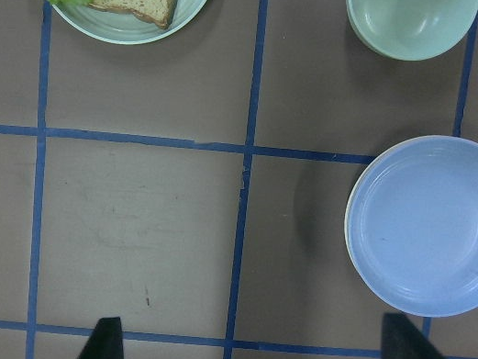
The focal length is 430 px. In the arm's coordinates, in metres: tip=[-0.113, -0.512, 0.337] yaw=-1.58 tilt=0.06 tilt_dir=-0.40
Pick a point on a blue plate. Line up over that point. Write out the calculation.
Blue plate: at (427, 220)
Going straight down, the gripper lands at: (222, 203)
Gap right in the picture ≈ 0.241 m
Gap up in the picture ≈ -0.025 m
Picture right, in the arm's axes = (cos(yaw), sin(yaw)) = (cos(-1.58), sin(-1.58)) = (-0.009, -1.000)
Picture up, in the arm's axes = (-sin(yaw), cos(yaw)) = (1.000, -0.009)
Move = gap right × picture right + gap up × picture up = 0.241 × (-0.009, -1.000) + (-0.025) × (1.000, -0.009) = (-0.027, -0.241) m
New position = tip + move = (-0.113, -0.512) + (-0.027, -0.241) = (-0.140, -0.753) m
Distance to move = √((-0.027)² + (-0.241)²) = 0.243 m
Already lined up (within 0.02 m)? 0.243 ≥ 0.02, so no
